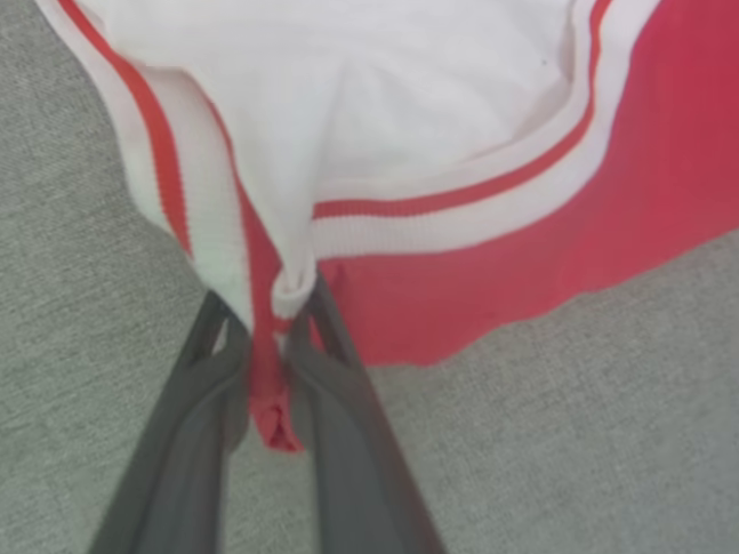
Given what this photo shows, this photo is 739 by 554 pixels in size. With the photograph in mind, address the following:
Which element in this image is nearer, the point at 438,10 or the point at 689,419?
the point at 438,10

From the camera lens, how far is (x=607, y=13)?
15.5 centimetres

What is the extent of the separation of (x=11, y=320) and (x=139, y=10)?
8.3 cm

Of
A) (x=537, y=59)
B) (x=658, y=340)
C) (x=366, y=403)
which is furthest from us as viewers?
(x=658, y=340)

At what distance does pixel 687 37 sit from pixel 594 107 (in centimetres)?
3.5

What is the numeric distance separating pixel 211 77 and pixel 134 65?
0.020 meters

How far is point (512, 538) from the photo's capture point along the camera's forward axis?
6.60 inches

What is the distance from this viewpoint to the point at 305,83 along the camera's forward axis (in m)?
0.135

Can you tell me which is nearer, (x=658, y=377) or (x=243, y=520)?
(x=243, y=520)

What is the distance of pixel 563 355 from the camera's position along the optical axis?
0.165 meters

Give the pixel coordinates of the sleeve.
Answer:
(268, 348)

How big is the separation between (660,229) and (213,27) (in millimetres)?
134

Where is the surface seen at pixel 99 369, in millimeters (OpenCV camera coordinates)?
(-67, 23, 134)

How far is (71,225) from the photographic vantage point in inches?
5.12

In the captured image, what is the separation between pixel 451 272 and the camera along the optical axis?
15.3 cm

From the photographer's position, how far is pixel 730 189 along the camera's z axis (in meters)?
0.170

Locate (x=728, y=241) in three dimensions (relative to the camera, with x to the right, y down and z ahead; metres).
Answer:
(0.104, -0.011, 0.175)

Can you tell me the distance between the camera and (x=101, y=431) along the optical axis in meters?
0.135
